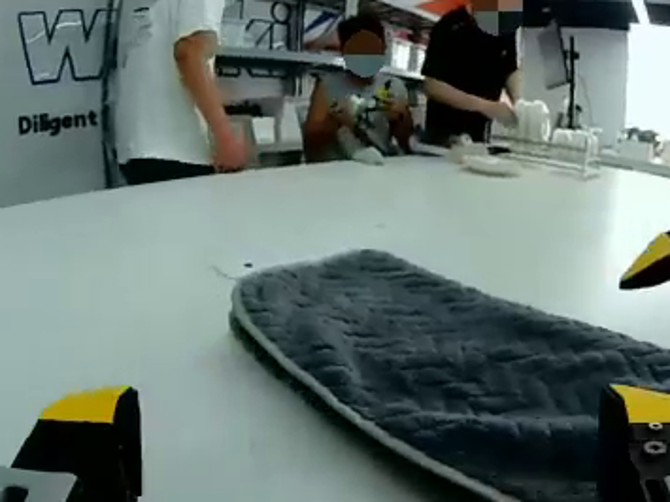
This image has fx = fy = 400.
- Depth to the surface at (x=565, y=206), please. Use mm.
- 731 mm.
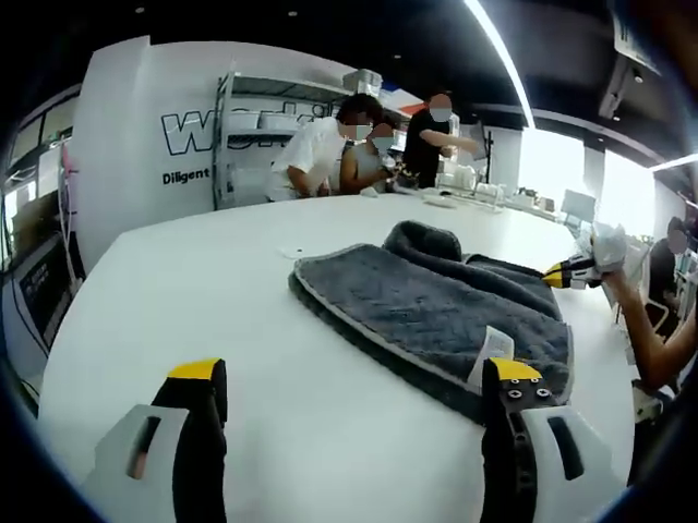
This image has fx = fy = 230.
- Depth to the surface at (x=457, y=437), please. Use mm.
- 113 mm.
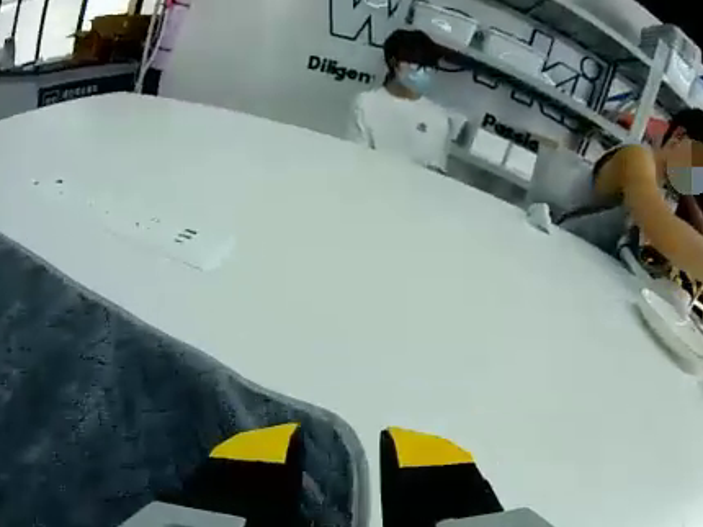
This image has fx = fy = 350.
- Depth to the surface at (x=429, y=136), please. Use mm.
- 1279 mm.
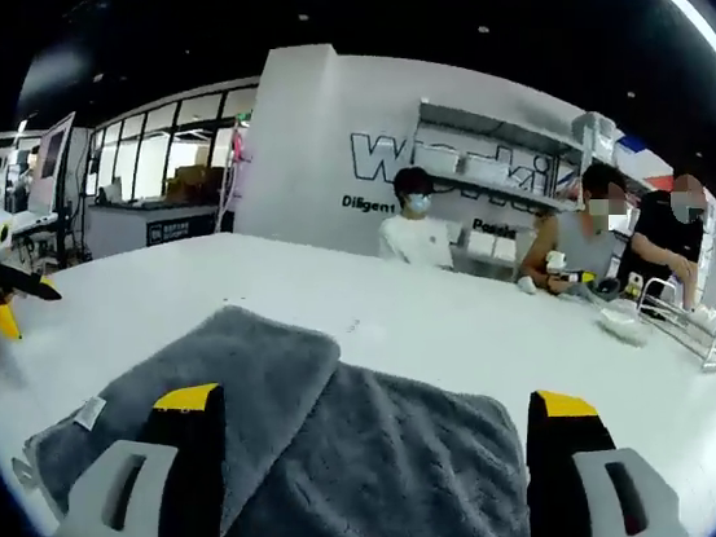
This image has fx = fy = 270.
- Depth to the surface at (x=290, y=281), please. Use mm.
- 595 mm.
